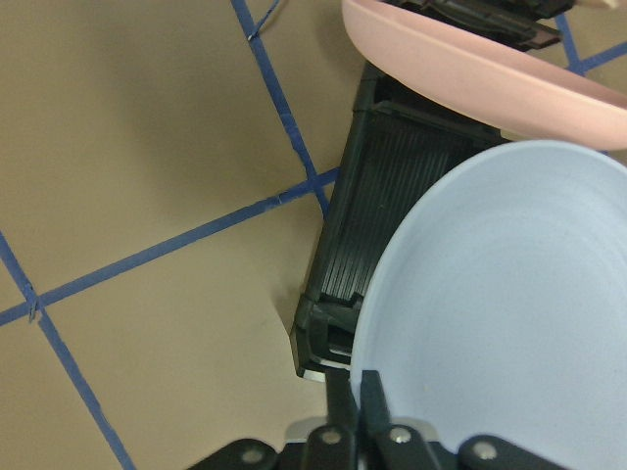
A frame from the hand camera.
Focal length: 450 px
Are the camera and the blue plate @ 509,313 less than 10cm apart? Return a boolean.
False
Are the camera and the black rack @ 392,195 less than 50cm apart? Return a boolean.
True
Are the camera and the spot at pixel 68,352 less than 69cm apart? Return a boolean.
True
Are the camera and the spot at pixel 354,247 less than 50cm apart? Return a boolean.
True
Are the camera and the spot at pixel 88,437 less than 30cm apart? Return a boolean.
False
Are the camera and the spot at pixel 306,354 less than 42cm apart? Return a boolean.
True
